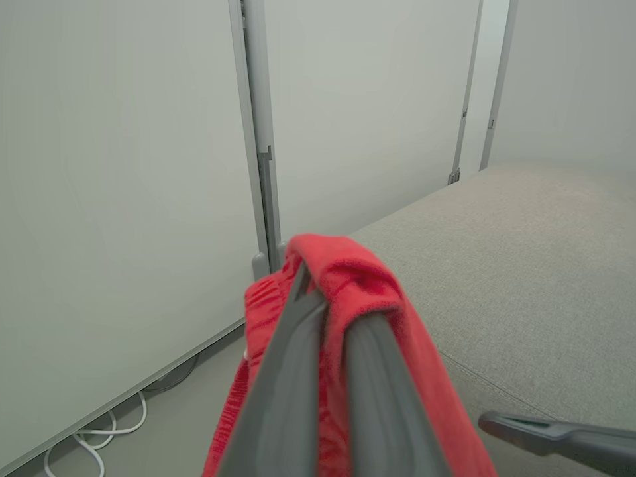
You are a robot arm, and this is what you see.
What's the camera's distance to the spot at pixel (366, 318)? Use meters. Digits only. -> 0.071
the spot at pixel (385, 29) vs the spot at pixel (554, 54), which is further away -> spot at pixel (554, 54)
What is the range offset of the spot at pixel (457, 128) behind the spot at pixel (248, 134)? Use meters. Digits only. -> 0.681
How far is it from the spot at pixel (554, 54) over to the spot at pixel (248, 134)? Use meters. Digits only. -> 1.119
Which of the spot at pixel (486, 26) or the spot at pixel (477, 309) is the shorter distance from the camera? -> spot at pixel (477, 309)
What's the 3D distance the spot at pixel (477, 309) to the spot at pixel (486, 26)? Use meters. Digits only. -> 1.225
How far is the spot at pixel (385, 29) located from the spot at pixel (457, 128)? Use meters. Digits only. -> 0.675
